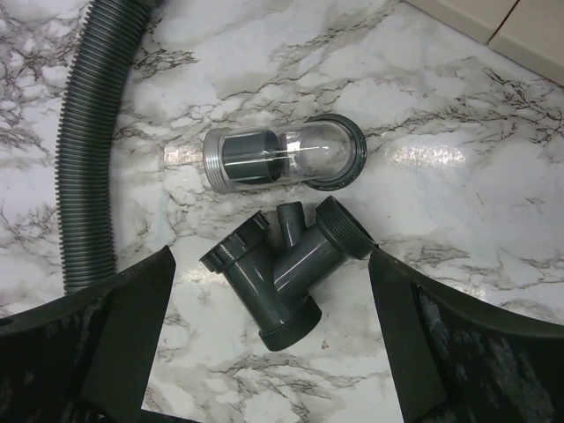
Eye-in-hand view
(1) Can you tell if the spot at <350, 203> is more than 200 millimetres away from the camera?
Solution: yes
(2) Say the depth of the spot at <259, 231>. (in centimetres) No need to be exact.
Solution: 28
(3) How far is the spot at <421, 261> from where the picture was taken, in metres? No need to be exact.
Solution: 0.30
